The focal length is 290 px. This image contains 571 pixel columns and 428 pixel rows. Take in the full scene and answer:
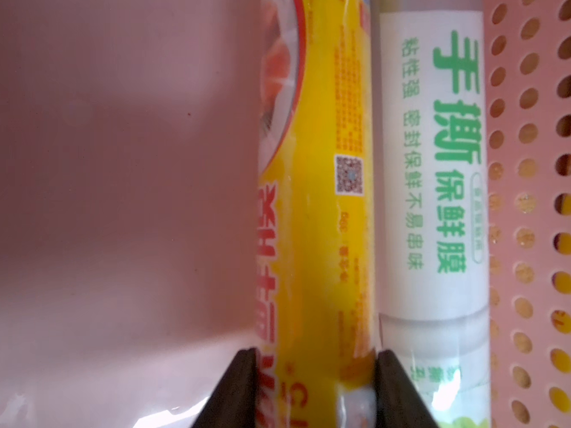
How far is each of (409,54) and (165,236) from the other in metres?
0.115

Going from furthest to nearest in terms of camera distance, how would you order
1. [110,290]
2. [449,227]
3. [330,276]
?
[110,290] → [449,227] → [330,276]

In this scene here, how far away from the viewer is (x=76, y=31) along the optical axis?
110 mm

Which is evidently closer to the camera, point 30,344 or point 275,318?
point 275,318

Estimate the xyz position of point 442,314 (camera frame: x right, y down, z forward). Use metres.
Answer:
(0.056, 0.033, 0.098)

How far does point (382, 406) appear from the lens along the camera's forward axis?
78mm

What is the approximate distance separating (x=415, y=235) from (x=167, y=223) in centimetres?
9.8

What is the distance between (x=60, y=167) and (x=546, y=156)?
189 millimetres

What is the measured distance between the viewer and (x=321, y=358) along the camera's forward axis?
2.95 inches

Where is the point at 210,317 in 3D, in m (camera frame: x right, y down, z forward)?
(-0.032, 0.042, 0.131)

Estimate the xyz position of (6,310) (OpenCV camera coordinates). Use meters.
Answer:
(-0.100, 0.032, 0.114)

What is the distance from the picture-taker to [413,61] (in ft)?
0.311

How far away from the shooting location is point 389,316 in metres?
0.104

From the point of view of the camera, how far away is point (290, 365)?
77mm

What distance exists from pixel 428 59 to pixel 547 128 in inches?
2.35

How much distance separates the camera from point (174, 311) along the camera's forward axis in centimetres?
12.7

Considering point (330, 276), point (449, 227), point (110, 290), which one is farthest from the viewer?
point (110, 290)

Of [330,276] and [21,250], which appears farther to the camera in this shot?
[21,250]

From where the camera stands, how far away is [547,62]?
4.09 inches

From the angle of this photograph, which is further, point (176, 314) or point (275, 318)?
point (176, 314)

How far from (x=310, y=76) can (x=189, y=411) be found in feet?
0.447

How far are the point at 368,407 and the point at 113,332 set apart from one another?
4.00 inches

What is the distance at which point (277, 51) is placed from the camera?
83mm
